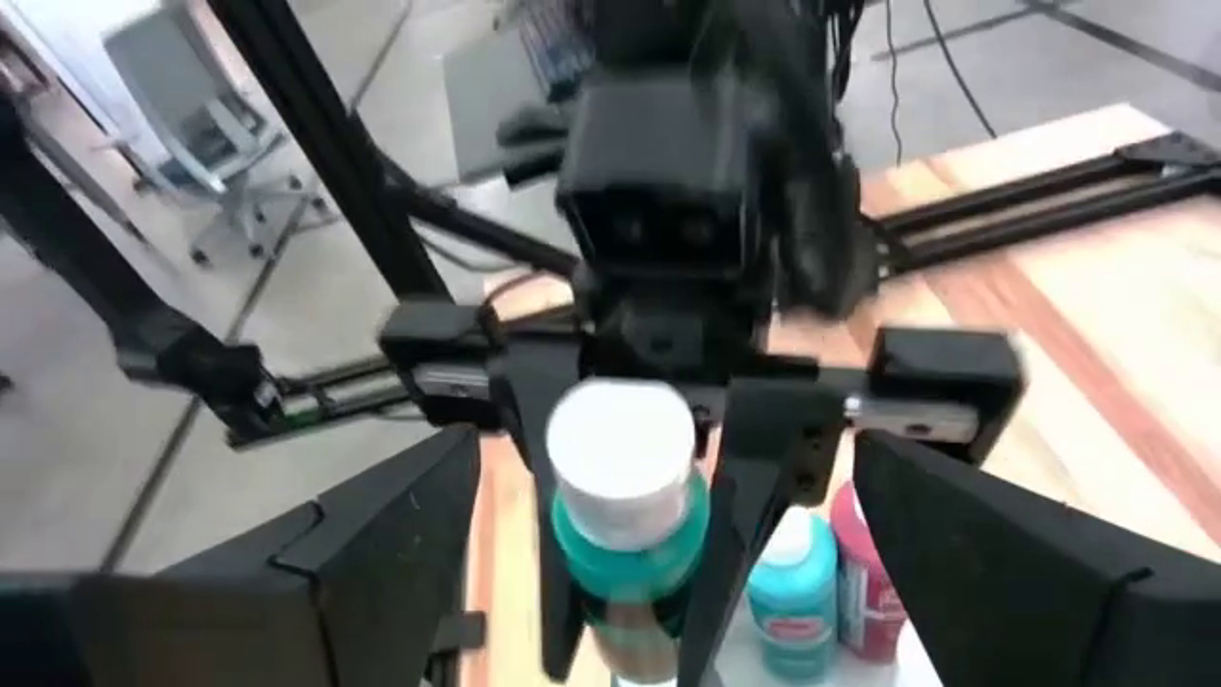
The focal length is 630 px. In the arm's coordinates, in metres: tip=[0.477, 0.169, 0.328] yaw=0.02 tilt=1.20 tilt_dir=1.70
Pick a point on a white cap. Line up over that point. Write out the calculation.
White cap: pixel (620, 455)
Going straight down, the gripper lands at: (671, 454)
Offset right in the image: about -0.009 m
Offset up in the image: about 0.000 m
Image right, in the arm's axes = (cos(yaw), sin(yaw)) = (cos(0.02), sin(0.02)) = (1.000, 0.020)
Image up, in the arm's axes = (-sin(yaw), cos(yaw)) = (-0.020, 1.000)
Move = offset right * image right + offset up * image up = -0.009 * (1.000, 0.020) + 0.000 * (-0.020, 1.000) = (-0.009, 0.000) m
New position = tip + move = (0.477, 0.169) + (-0.009, 0.000) = (0.468, 0.169) m
Length of the move = sqrt((-0.009)^2 + 0.000^2) = 0.009 m
Lined up before moving (within 0.02 m)? 0.009 < 0.02, so yes
